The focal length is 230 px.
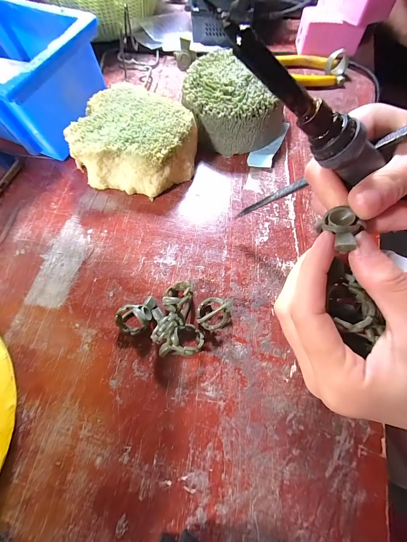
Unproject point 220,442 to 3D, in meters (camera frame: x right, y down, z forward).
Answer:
(0.012, 0.115, 0.155)

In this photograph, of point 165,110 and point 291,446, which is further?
point 165,110

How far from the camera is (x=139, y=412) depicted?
0.164 metres

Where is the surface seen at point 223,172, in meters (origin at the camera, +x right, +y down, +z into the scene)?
(0.021, -0.104, 0.244)

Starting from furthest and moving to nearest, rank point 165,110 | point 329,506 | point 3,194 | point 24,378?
point 3,194, point 165,110, point 24,378, point 329,506

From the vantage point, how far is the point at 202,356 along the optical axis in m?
0.175

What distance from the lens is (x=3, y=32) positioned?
0.261 meters

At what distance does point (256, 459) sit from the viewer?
0.494ft

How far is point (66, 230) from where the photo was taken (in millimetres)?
223

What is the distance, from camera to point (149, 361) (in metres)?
0.176

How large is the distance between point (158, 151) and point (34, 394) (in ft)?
0.710

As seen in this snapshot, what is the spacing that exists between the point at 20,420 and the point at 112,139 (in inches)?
9.15

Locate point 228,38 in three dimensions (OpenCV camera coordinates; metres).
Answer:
(0.034, -0.311, 0.309)

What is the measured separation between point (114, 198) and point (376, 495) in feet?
0.993

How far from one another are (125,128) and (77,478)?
0.273 metres

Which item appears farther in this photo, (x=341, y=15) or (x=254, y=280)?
(x=341, y=15)

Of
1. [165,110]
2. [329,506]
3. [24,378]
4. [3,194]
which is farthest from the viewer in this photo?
[3,194]

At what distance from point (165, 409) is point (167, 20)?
469 millimetres

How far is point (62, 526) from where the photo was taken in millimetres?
143

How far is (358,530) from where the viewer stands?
137 millimetres

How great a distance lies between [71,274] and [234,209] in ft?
0.531

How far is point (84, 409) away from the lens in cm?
16.6

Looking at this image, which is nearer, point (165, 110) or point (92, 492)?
point (92, 492)
